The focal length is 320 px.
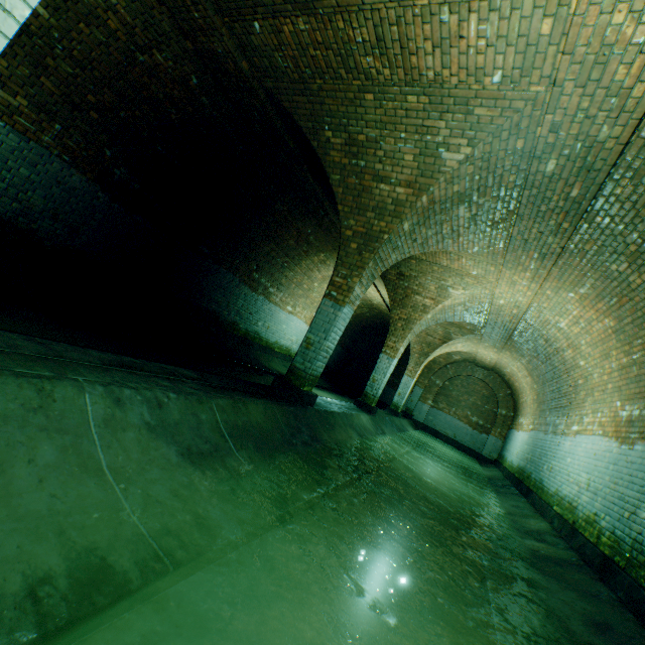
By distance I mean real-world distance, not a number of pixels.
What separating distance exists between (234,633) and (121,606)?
55 cm

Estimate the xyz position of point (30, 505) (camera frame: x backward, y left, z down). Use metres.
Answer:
(-1.45, 1.31, 0.82)

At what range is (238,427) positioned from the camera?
11.0ft

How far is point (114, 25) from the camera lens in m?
4.90

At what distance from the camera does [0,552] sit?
1226 mm

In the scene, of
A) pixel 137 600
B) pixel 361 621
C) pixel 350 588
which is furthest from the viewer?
pixel 350 588

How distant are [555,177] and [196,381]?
510 centimetres

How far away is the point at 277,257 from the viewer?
36.0 feet

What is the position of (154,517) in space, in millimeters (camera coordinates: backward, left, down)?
(-1797, 935, 1087)

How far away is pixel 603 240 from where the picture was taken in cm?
476

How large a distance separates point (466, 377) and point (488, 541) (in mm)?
15132

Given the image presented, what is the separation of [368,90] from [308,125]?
50.8 inches

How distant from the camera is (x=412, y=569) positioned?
2.95 m

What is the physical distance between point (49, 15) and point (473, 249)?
779 cm

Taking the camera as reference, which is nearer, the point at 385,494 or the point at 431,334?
the point at 385,494

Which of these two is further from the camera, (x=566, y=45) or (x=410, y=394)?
(x=410, y=394)

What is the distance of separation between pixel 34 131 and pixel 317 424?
6.64 metres

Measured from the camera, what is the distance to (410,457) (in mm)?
8883

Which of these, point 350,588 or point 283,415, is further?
point 283,415

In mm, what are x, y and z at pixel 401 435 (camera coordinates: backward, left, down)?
(-11039, -2708, 3881)

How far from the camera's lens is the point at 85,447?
1.88 m

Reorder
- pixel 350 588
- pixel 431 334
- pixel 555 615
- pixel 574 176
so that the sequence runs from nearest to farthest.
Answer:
pixel 350 588
pixel 555 615
pixel 574 176
pixel 431 334

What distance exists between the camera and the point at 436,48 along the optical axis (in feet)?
11.4
